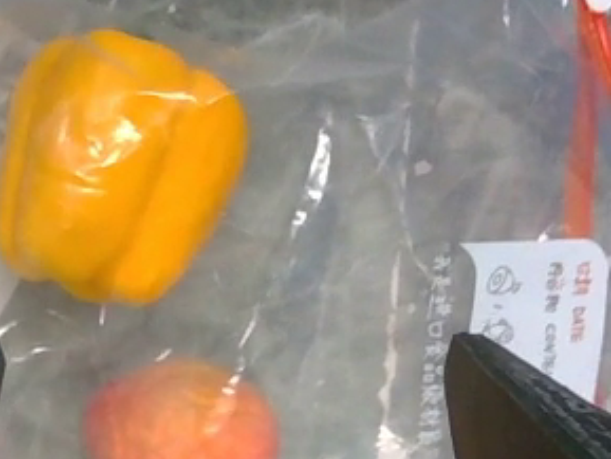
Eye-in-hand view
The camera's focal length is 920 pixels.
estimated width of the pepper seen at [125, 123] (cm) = 7
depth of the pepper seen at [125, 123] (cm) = 27
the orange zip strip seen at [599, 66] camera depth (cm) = 39
